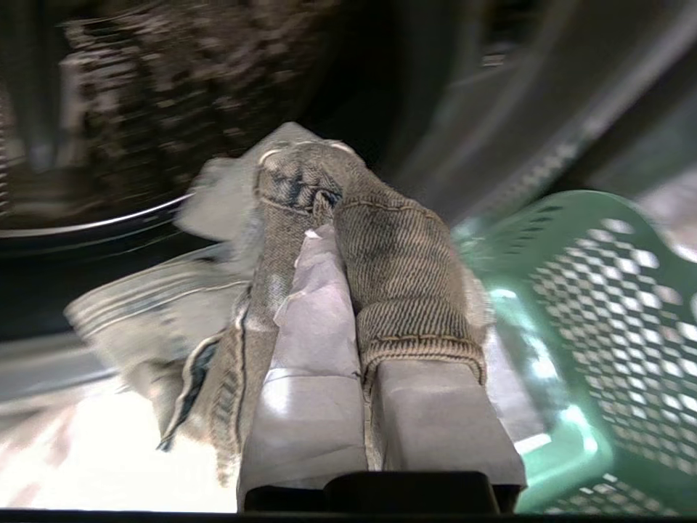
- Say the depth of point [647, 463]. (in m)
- ~0.605 m.
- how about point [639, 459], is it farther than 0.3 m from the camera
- Yes.
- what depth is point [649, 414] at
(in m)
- ~0.588 m.
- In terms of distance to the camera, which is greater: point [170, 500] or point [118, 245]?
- Point [170, 500].
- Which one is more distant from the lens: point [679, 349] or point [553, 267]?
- Point [553, 267].
